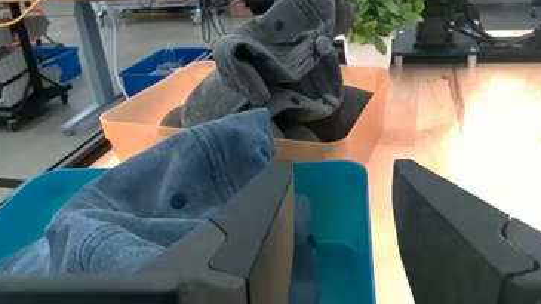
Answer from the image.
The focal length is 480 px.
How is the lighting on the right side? Bright, with glare on the table
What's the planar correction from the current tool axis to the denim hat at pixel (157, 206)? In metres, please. 0.097 m to the left and 0.102 m down
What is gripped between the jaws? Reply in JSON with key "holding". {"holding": null}
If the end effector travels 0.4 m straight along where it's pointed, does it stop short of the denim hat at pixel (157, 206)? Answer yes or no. no
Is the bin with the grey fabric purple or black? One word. Orange
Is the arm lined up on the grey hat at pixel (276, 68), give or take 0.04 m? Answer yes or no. no
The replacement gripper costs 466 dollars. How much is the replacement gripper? 466 dollars
